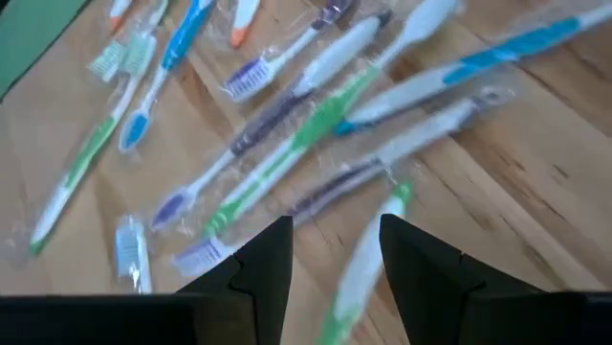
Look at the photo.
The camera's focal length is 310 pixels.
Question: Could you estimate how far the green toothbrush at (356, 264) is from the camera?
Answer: Around 146mm

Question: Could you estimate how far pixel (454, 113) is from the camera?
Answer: Around 143mm

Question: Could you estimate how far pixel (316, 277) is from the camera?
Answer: Around 153mm

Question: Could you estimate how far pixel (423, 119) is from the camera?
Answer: Around 149mm

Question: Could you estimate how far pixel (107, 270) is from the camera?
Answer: Around 201mm

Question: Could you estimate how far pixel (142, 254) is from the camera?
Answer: Around 193mm

